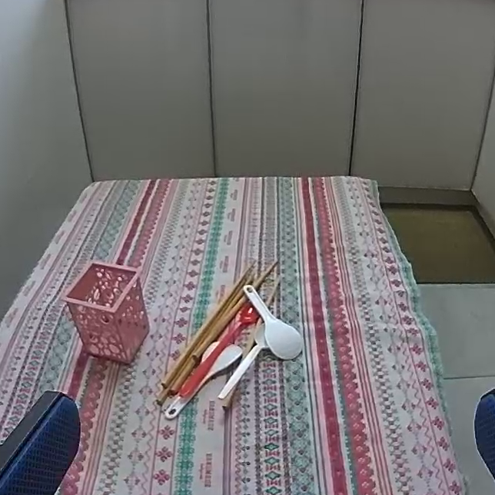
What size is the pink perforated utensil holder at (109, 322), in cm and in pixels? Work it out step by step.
Physical size ≈ 13.0 cm
Edge pixels: (98, 262), (116, 363)
Size in the image = √((116 - 98)² + (363 - 262)²) = 103 px
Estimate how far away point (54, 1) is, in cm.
101.2
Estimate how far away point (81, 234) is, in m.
0.807
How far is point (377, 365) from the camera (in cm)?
58.3
